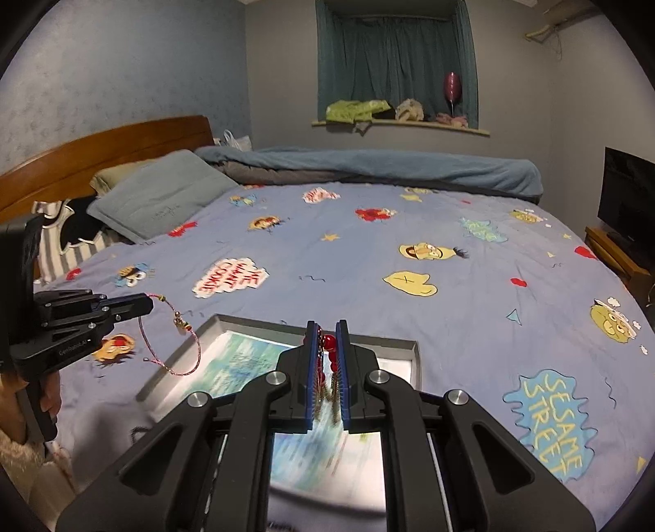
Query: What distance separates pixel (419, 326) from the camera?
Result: It's 33.6 cm away.
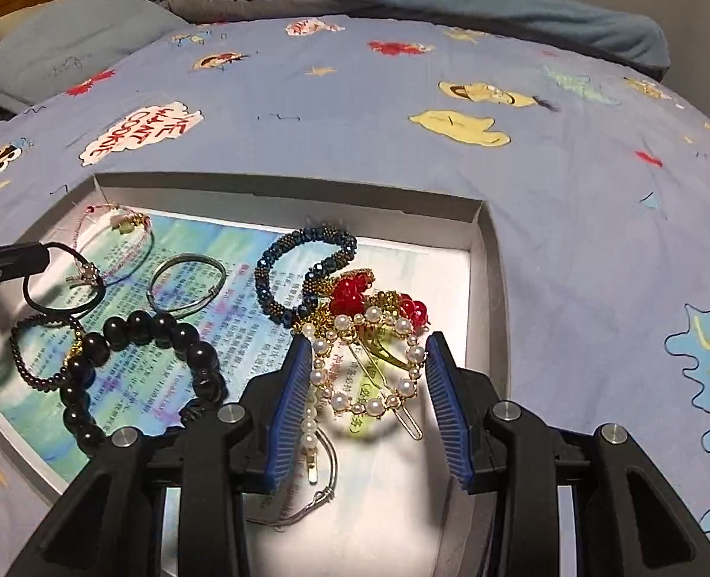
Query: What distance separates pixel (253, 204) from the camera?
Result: It's 20.9 cm away.
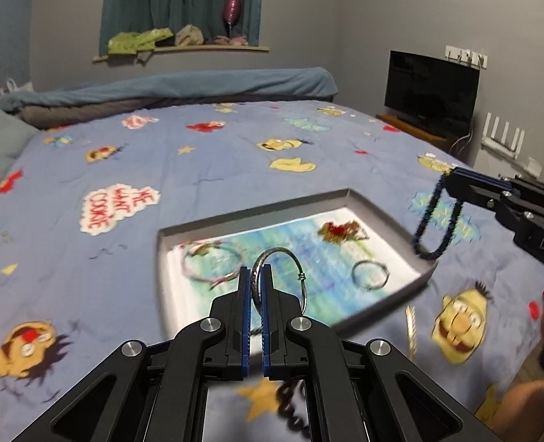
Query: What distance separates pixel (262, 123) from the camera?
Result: It's 82.7 cm away.
